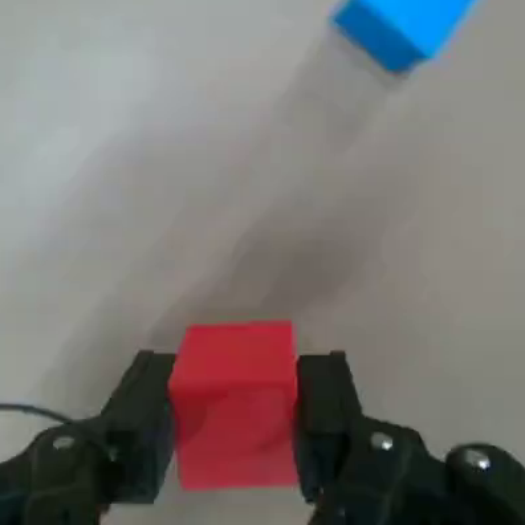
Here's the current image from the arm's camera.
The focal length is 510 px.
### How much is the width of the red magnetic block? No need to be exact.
3 centimeters, roughly.

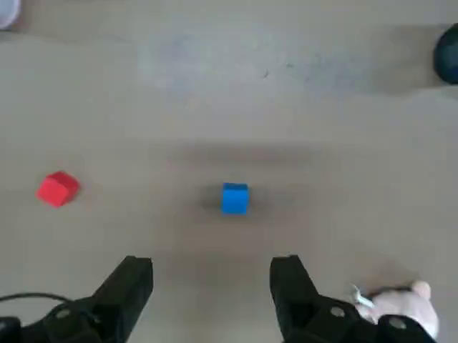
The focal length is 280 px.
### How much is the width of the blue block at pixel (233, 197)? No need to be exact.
4 centimeters, roughly.

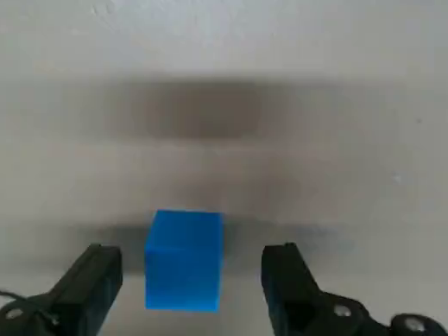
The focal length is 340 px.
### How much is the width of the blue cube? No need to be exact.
3 centimeters, roughly.

